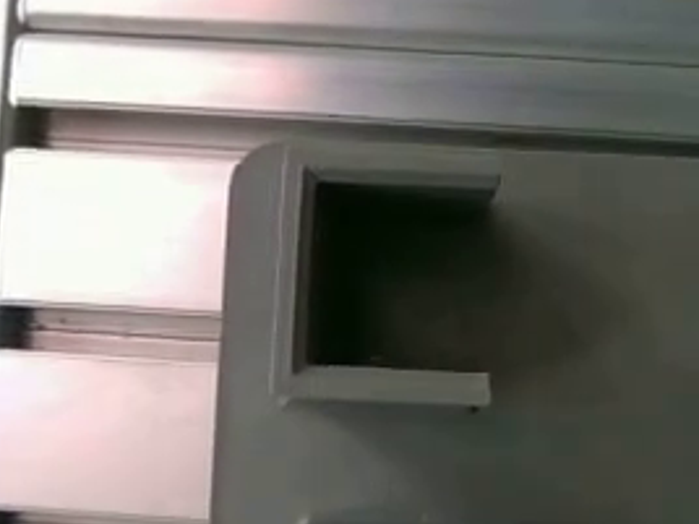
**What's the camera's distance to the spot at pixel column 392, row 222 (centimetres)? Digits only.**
19.2

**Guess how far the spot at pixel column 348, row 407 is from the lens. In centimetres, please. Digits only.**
19.2

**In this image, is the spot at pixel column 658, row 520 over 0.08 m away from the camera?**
Yes

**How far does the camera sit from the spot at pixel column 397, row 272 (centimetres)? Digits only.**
19.4

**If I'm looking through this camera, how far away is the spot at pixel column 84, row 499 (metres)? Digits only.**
0.199

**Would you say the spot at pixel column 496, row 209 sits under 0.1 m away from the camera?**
No

